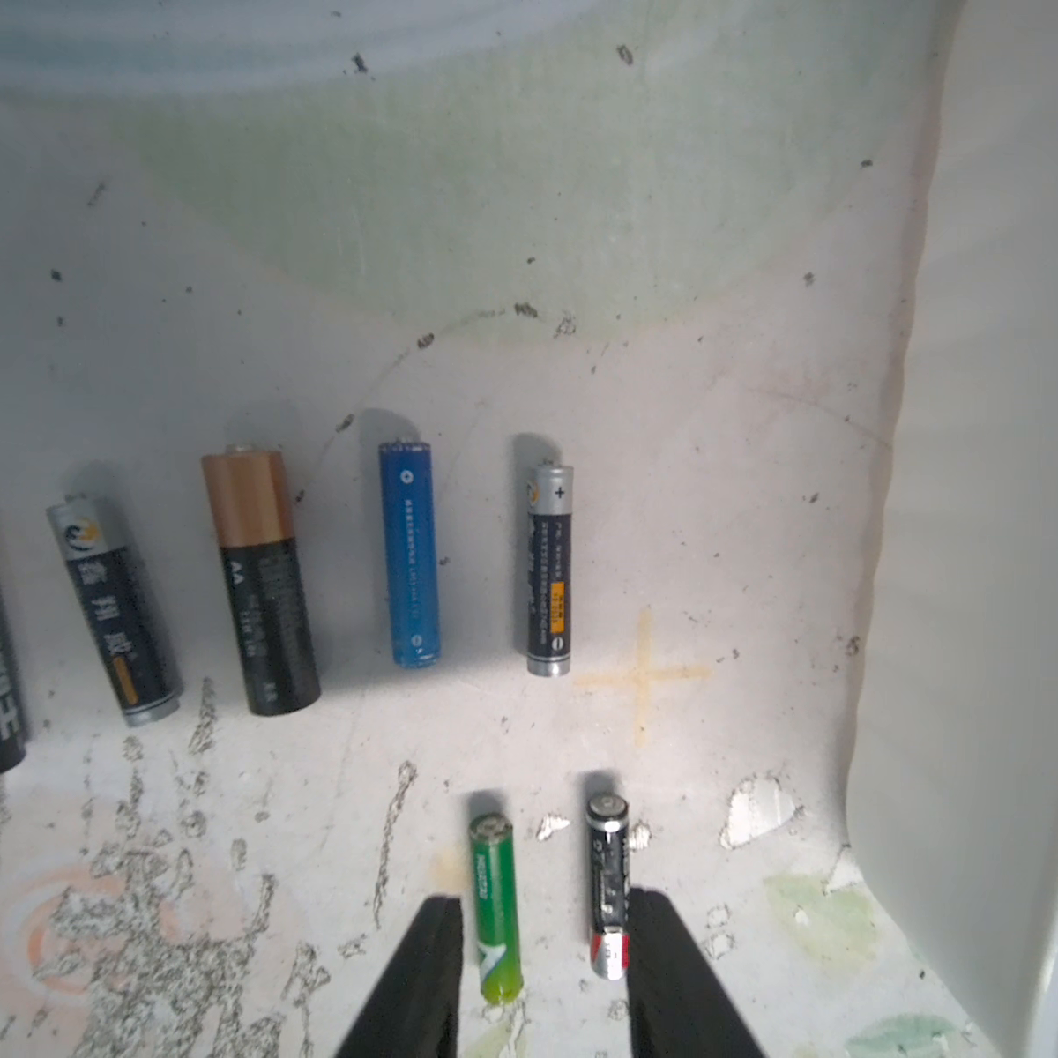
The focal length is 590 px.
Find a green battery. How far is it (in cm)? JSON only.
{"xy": [488, 831], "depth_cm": 13.7}
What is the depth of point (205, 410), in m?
0.116
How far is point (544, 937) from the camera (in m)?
0.151
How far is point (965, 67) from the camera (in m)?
0.119
